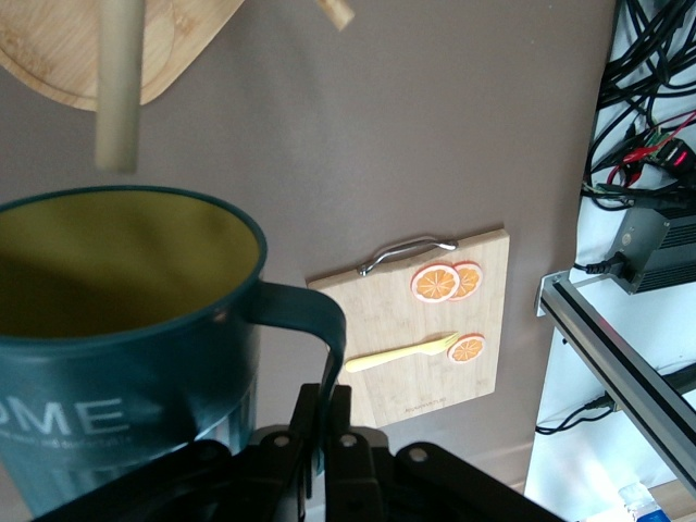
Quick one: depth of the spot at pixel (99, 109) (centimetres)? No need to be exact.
roughly 10 centimetres
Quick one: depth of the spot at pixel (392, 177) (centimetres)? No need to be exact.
roughly 42 centimetres
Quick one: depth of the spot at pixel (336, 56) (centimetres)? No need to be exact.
roughly 34 centimetres
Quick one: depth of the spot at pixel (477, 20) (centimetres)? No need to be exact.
roughly 35 centimetres
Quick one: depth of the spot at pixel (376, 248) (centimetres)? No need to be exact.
roughly 47 centimetres
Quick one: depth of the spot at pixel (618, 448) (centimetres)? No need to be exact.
roughly 105 centimetres
